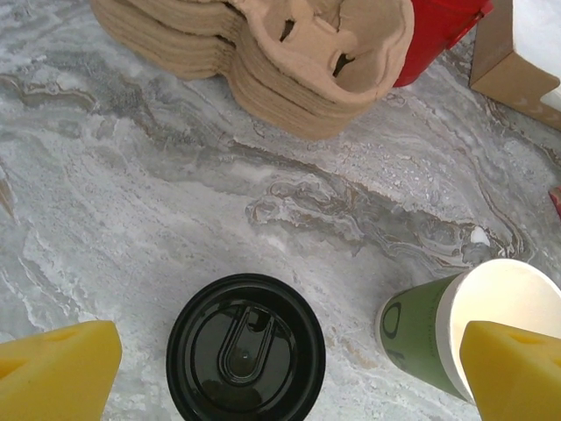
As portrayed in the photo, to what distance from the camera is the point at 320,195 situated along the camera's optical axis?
30.5 cm

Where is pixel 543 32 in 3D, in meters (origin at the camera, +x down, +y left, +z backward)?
(-0.197, -0.285, -0.376)

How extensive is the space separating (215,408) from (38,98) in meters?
0.27

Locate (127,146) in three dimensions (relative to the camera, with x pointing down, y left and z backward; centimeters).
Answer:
(-5.2, 12.8, -27.8)

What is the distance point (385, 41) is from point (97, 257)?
252mm

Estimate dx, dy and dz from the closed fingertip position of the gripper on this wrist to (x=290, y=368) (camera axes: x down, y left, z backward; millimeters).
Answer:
(62, -2, -118)

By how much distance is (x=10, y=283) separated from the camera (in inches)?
9.16

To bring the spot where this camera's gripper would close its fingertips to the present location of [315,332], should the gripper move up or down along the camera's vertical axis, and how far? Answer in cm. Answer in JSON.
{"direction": "down", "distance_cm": 3.8}

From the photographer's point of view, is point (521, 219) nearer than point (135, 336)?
No

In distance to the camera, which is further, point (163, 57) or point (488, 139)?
point (488, 139)

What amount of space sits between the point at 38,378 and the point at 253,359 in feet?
0.51

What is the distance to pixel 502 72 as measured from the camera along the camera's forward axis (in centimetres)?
35.1

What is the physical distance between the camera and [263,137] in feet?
1.01

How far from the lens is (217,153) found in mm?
294

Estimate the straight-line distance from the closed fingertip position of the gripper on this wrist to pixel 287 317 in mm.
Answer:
125

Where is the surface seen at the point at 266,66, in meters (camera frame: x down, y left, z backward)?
(-0.088, 0.011, -0.209)

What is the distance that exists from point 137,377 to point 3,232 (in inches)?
5.48

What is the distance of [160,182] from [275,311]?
0.14 meters

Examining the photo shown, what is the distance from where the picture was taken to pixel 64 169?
26.2 centimetres

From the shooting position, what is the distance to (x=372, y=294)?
29.0cm

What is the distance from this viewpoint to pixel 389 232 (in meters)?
0.31

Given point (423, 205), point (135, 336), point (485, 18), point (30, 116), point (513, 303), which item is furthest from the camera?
point (485, 18)

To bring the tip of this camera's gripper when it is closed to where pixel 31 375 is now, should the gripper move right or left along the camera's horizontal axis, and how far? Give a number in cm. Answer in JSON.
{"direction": "left", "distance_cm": 4.9}

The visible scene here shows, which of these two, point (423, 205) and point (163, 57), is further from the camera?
point (423, 205)

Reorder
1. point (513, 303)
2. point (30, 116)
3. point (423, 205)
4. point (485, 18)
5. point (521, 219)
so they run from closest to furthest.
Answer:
point (513, 303) → point (30, 116) → point (423, 205) → point (521, 219) → point (485, 18)

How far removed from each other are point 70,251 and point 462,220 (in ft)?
1.11

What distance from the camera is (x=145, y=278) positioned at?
0.25 m
